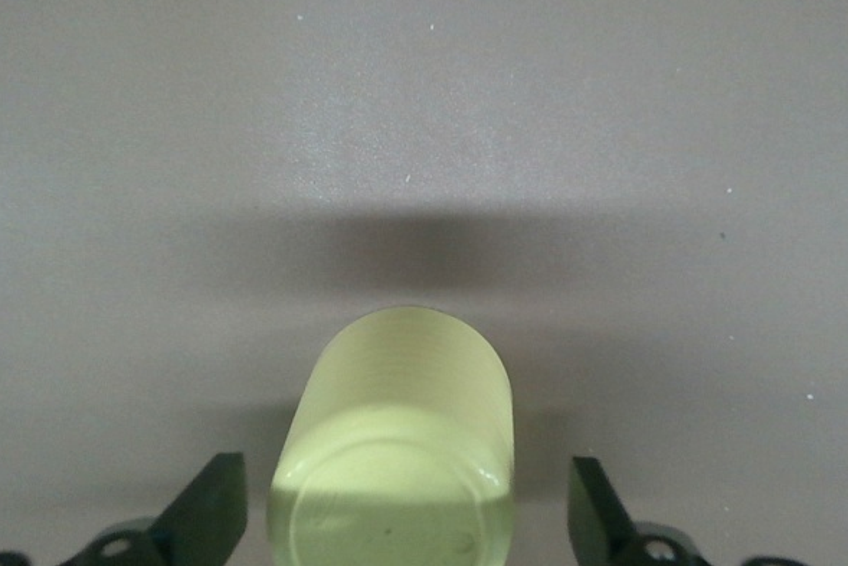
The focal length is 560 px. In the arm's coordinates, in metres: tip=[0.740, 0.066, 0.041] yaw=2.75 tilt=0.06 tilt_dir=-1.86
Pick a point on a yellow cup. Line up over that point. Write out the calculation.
Yellow cup: pixel (395, 463)
Going straight down, the gripper lands at: (413, 471)
Error right in the picture: about -0.001 m
Error up in the picture: about 0.019 m
Picture right, in the arm's axes = (cos(yaw), sin(yaw)) = (cos(2.75), sin(2.75)) = (-0.924, 0.382)
Picture up, in the arm's axes = (-sin(yaw), cos(yaw)) = (-0.382, -0.924)
Move = error right * picture right + error up * picture up = -0.001 * (-0.924, 0.382) + 0.019 * (-0.382, -0.924) = (-0.006, -0.018) m
New position = tip + move = (0.740, 0.066) + (-0.006, -0.018) = (0.734, 0.048) m
Distance to move = sqrt((-0.006)^2 + (-0.018)^2) = 0.019 m
Lined up before moving (within 0.02 m)? 0.019 < 0.02, so yes
